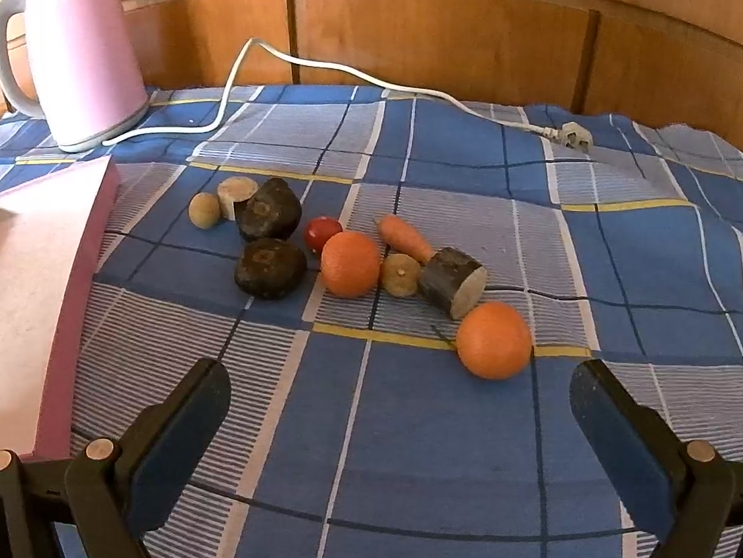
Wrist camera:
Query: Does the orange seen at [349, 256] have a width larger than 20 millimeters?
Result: Yes.
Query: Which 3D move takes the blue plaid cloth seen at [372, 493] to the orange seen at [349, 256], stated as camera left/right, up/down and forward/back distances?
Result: Left 17 millimeters, up 100 millimeters and forward 80 millimeters.
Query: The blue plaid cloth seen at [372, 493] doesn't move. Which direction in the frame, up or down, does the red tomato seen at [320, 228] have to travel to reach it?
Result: Down.
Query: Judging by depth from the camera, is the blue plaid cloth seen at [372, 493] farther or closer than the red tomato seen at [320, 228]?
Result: Closer.
